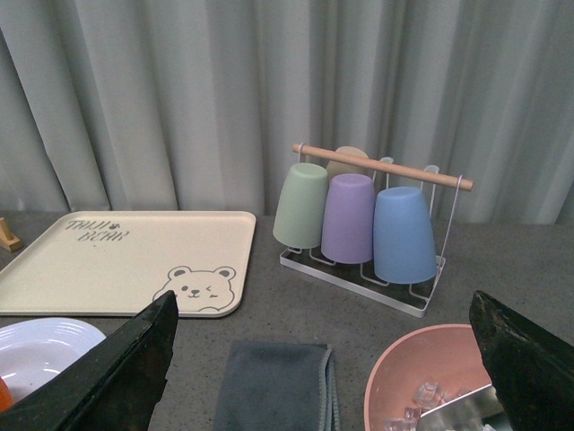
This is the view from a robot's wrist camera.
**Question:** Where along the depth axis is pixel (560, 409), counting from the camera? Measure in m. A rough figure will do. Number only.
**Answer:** 0.07

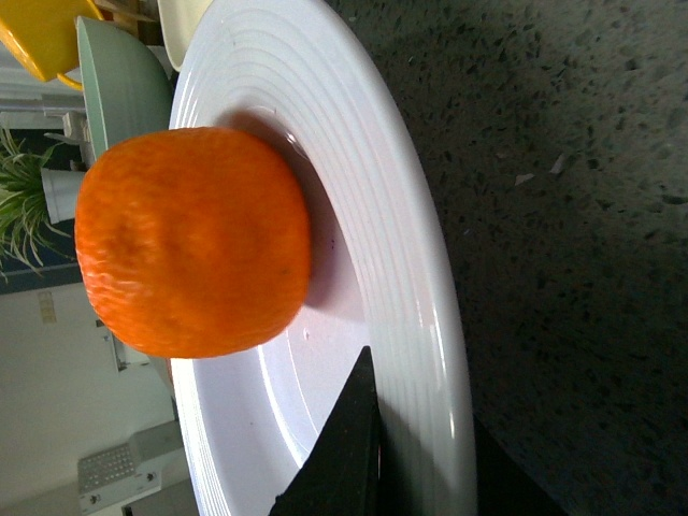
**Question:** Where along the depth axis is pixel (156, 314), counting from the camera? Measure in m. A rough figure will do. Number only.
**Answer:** 0.11

